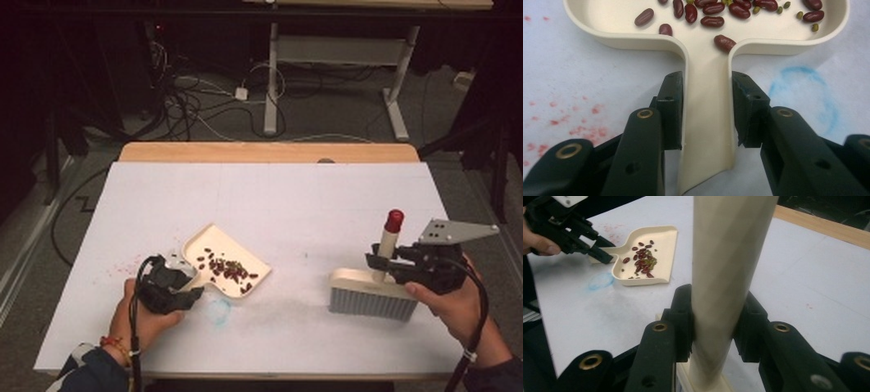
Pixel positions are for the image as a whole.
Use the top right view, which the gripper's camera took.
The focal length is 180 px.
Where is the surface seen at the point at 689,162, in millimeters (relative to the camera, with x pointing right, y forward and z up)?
(-4, 93, -34)

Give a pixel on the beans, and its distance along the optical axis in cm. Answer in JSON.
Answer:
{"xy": [713, 20], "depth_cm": 11.1}

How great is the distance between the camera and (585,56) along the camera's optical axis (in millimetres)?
119

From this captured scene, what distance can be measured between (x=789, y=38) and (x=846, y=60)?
0.154ft

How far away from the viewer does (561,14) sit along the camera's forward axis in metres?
0.126

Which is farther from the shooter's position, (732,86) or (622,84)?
(622,84)

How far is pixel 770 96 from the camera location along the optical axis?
4.53 inches

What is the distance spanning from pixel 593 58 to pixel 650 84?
0.044 meters

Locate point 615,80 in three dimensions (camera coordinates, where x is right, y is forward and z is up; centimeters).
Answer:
(-5.3, 11.5, 1.2)

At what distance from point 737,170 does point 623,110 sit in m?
0.078

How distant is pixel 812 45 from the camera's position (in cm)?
10.1

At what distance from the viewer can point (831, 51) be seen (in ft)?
0.408

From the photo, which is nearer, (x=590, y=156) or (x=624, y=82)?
(x=590, y=156)

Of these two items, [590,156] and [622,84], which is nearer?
[590,156]

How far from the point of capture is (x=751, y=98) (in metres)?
0.071

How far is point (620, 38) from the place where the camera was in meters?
0.093

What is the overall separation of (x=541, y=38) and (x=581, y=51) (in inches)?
1.20

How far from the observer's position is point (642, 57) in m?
0.119
